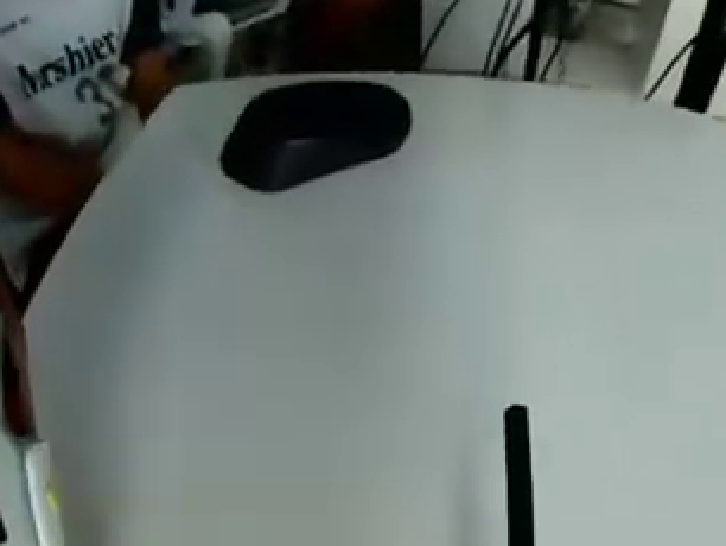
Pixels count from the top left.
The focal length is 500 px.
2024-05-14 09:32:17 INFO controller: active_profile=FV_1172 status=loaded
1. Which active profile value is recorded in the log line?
FV_1172
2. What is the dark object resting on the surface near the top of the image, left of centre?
A black computer mouse
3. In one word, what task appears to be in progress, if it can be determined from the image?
Unclear
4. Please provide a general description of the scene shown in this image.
The image shows a pale, smooth tabletop with a dark, rounded object near its far edge and a narrow black strip rising from the bottom of the view. Beyond the table, a person in a white printed shirt is partly visible at the upper left, and dark cables hang in the background.
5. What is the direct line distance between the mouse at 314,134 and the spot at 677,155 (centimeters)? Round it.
20
